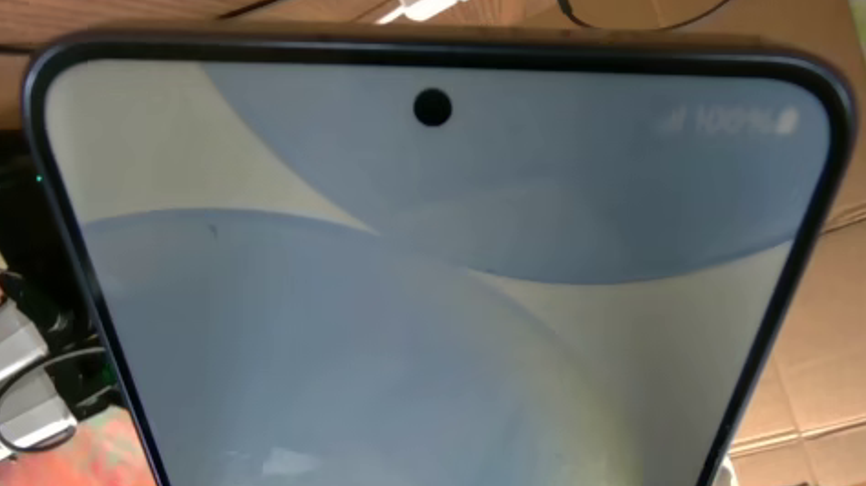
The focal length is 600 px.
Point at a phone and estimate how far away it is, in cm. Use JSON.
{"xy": [441, 245], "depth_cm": 6.1}
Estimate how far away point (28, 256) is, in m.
0.430
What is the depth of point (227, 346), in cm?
6.9
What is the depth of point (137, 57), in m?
0.053
